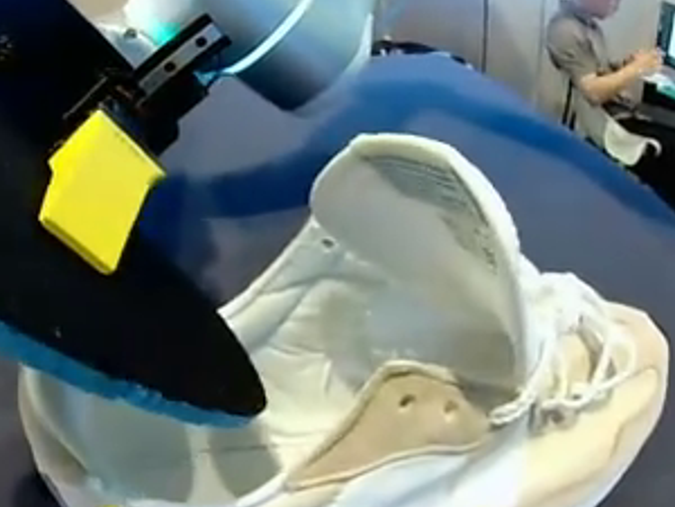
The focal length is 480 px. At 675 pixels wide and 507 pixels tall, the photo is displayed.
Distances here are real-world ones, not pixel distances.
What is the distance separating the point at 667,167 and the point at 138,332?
6.804 feet

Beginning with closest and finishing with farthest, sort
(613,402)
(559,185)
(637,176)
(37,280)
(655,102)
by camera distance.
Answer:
1. (37,280)
2. (613,402)
3. (559,185)
4. (637,176)
5. (655,102)

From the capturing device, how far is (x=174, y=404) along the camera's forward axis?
77mm

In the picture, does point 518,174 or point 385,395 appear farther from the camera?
point 518,174

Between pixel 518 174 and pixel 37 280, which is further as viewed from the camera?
pixel 518 174

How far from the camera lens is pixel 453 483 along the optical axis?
0.466 feet

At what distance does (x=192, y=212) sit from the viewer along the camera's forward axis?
42.2cm

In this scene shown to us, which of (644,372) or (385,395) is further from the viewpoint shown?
(644,372)

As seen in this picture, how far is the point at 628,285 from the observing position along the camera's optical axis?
322 millimetres

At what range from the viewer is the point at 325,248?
168 mm

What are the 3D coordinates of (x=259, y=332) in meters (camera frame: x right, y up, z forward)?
(-0.029, -0.029, 0.176)

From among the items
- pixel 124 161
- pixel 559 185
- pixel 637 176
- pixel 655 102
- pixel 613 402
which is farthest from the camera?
pixel 655 102

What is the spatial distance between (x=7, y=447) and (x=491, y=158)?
1.674ft

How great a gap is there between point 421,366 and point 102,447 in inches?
3.62

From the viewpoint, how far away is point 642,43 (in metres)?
2.043

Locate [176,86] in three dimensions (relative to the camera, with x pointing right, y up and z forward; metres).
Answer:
(-0.060, 0.066, 0.168)

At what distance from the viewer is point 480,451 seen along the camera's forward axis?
138 mm

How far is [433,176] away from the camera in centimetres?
11.2

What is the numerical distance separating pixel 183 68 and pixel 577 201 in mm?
389

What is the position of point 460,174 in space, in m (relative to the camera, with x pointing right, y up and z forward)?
(0.025, 0.017, 0.096)

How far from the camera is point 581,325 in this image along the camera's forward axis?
0.587ft

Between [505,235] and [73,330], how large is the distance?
0.081 meters

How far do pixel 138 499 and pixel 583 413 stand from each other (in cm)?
16.7
